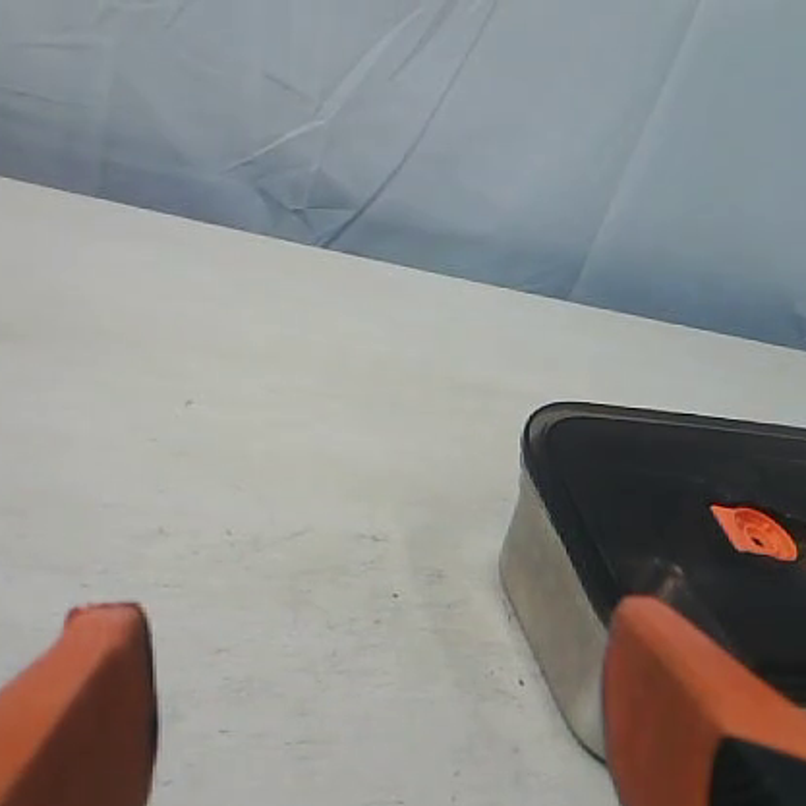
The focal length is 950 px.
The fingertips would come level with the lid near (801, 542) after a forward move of 26.7 cm.
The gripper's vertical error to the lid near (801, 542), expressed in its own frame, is 12.2 cm down.
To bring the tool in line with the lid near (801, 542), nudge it right.
